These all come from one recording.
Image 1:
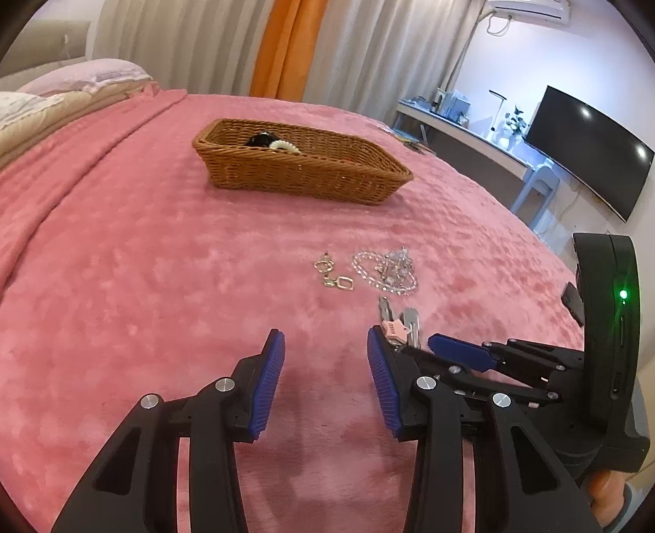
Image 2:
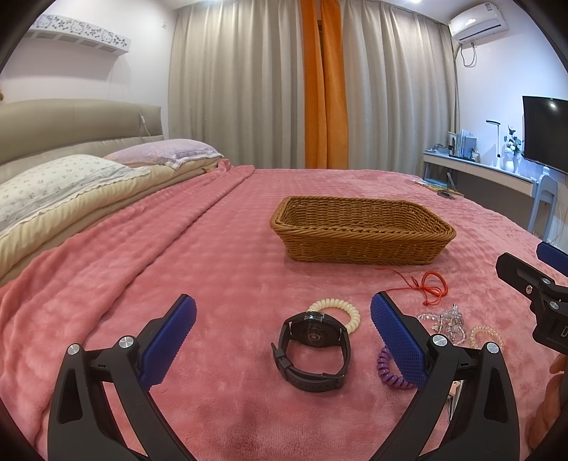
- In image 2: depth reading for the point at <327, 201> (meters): 0.435
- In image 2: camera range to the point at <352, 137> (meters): 1.874
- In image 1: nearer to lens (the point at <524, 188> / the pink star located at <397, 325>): pink star located at <397, 325>
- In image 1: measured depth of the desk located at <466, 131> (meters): 1.329
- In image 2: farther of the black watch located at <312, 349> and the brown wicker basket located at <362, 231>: brown wicker basket
